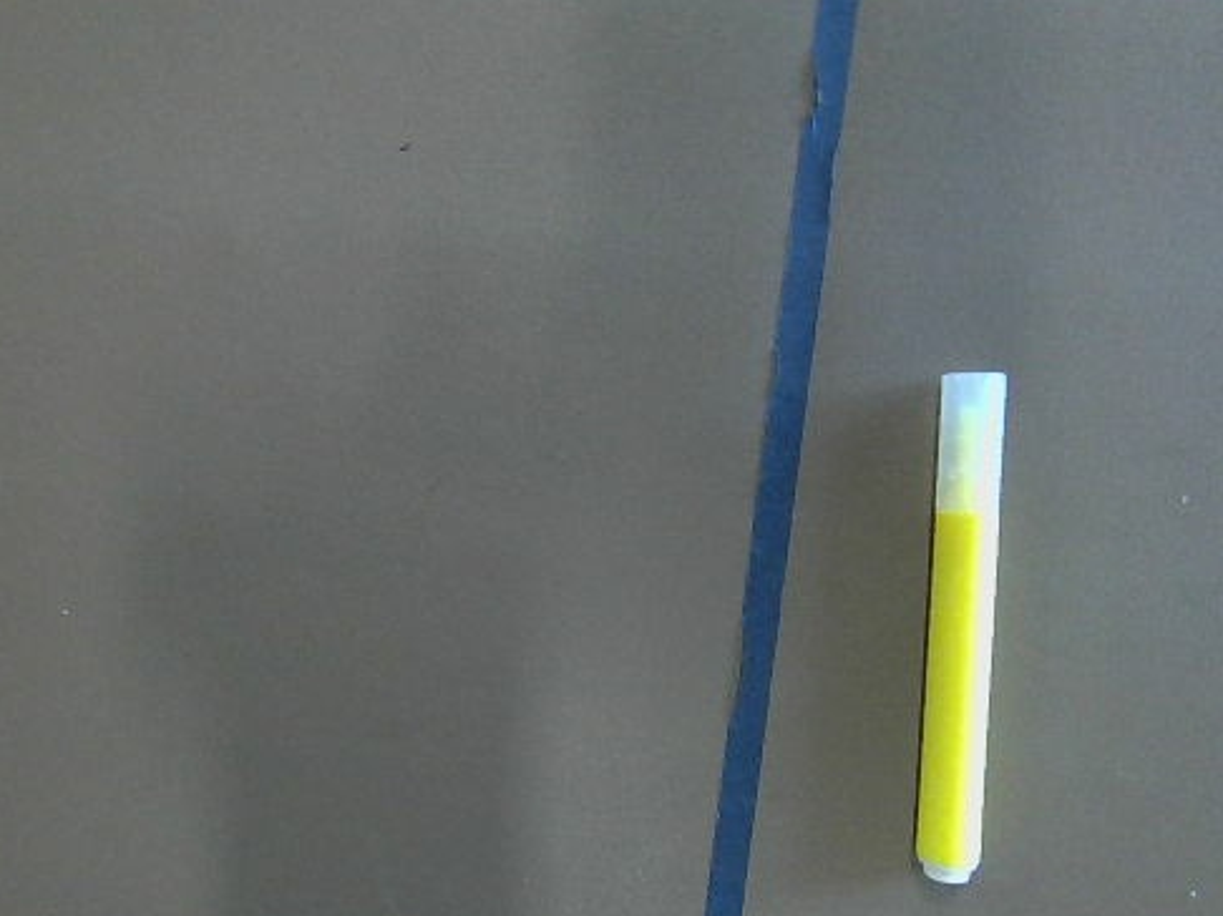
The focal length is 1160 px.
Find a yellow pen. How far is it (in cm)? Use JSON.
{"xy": [972, 393], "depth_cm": 29.4}
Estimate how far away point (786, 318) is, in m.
0.307
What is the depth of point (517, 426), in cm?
31.8
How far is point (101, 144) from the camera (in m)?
0.324
